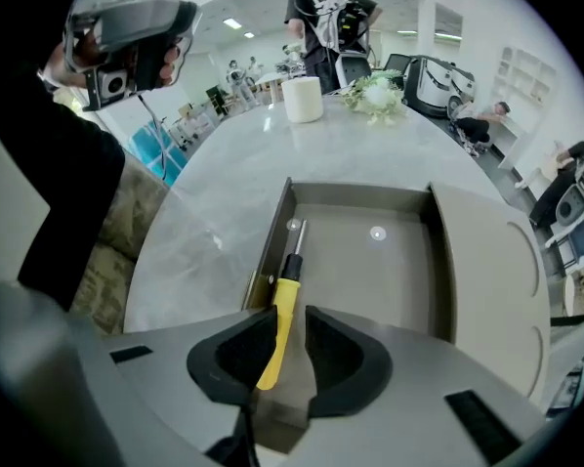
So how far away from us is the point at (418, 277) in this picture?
11.4 cm or so.
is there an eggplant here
No.
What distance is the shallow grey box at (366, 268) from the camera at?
Roughly 13.0 cm.
